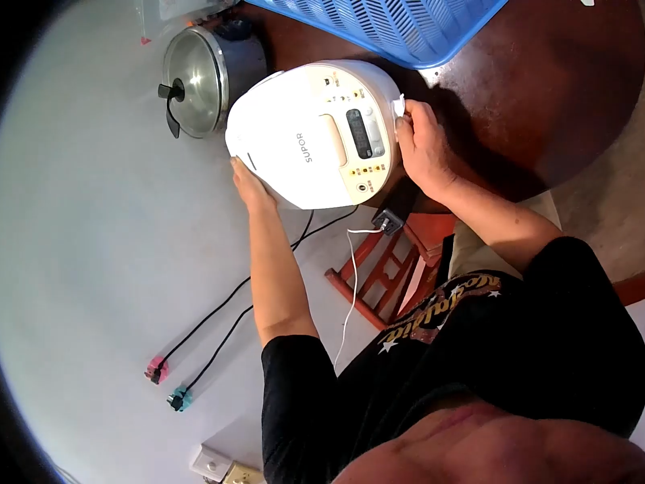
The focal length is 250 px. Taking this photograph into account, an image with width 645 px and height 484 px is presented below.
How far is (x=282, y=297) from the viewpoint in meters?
0.37

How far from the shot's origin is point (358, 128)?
0.29 metres

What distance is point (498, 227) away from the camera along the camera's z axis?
257mm

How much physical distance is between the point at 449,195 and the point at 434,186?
0.02 m

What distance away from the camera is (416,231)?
0.96 meters

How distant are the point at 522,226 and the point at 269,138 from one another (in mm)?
385

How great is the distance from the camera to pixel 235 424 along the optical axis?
489 millimetres

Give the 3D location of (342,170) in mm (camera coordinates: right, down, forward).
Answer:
(27, -102, 344)

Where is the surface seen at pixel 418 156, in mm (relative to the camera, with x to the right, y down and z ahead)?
(116, -107, 275)

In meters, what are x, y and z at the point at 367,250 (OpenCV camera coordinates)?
(0.143, 0.026, 0.781)

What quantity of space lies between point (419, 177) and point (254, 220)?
271 millimetres

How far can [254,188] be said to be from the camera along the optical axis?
1.392ft

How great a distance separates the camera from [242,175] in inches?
16.76

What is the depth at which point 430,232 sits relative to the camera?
94.4 centimetres

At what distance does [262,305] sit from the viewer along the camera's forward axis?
1.199ft

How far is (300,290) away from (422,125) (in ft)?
1.00

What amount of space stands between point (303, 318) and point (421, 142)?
0.998ft

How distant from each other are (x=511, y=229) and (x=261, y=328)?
14.93 inches
